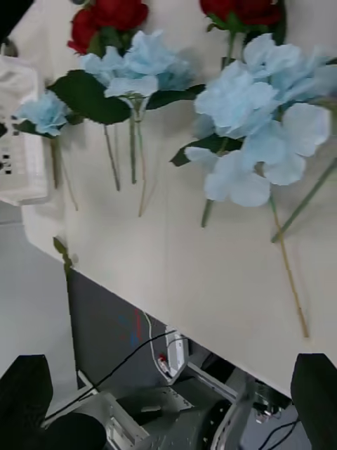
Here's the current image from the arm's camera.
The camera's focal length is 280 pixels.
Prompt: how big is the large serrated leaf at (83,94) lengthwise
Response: approximately 87 mm

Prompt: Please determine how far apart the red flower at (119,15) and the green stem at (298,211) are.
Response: approximately 383 mm

